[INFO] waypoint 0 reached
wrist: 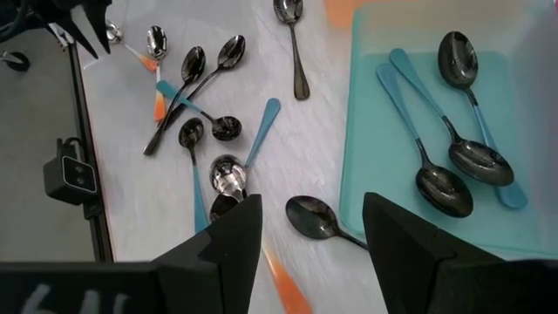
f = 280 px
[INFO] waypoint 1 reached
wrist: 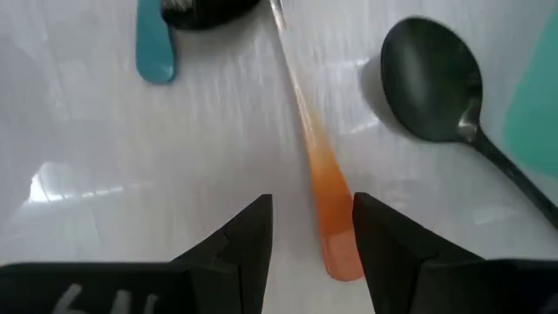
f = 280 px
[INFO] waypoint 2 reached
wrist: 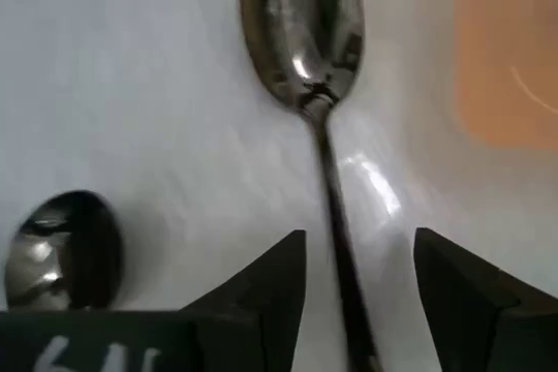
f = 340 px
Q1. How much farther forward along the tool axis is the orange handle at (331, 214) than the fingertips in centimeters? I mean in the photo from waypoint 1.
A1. ~1.1 cm

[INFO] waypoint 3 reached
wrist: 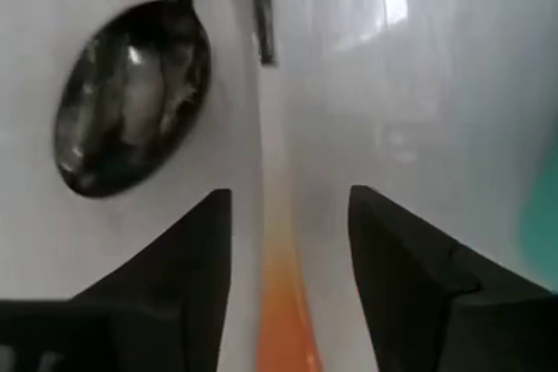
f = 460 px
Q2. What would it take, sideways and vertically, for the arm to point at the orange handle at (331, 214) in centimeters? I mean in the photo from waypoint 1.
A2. right: 1.1 cm, down: 1.0 cm

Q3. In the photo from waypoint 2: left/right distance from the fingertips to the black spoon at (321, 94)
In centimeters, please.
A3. left: 1.2 cm

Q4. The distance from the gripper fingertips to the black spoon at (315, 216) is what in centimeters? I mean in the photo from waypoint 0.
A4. ~17.2 cm

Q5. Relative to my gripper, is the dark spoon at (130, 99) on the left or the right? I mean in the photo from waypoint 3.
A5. left

